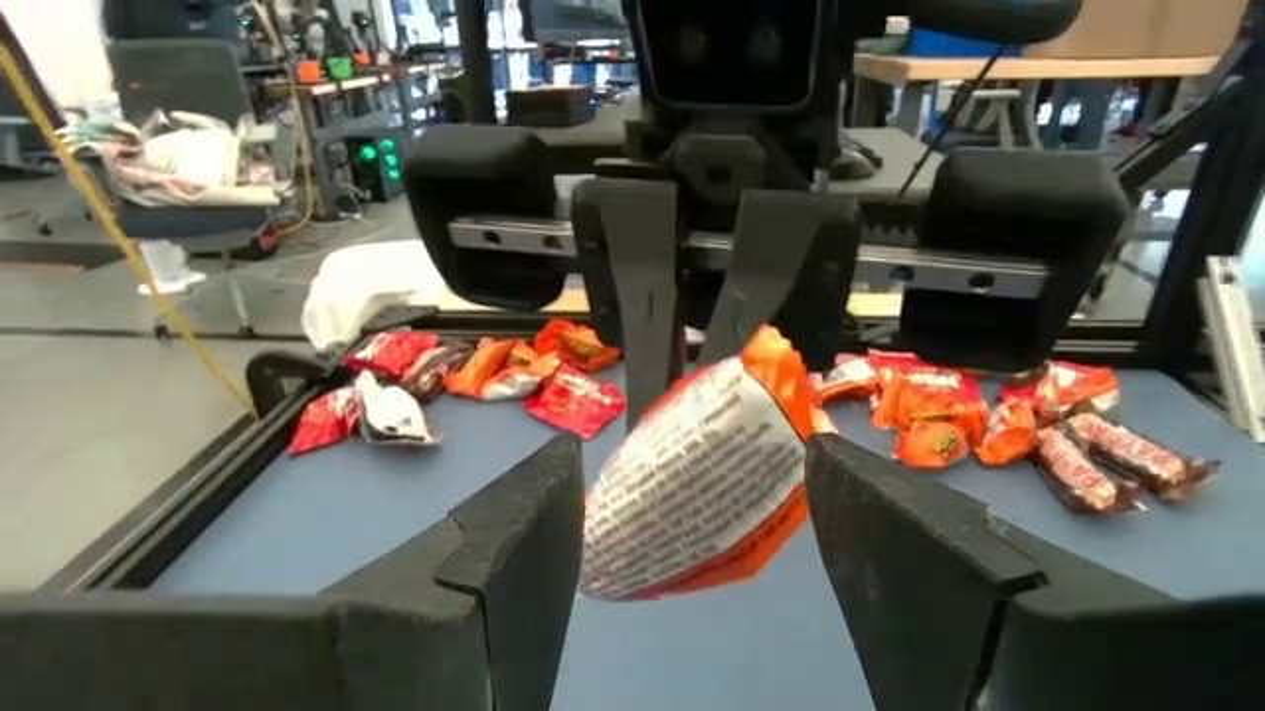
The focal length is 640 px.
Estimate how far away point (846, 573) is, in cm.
8.9
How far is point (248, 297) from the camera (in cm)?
304.5
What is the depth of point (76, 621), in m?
0.035
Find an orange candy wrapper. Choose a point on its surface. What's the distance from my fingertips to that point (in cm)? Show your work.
Where the fingertips would meet: pixel (696, 473), depth ≈ 11.0 cm
Orange candy wrapper: pixel (696, 510), depth ≈ 11.7 cm
Forward = object depth - fingertip depth = 11.7 - 11.0 = 0.7 cm
Right of the fingertips ≈ 0.1 cm
Down from the fingertips ≈ 0.8 cm
Distance = √(forward² + right² + down²) = √(0.7² + 0.1² + 0.8²) = 1.1 cm
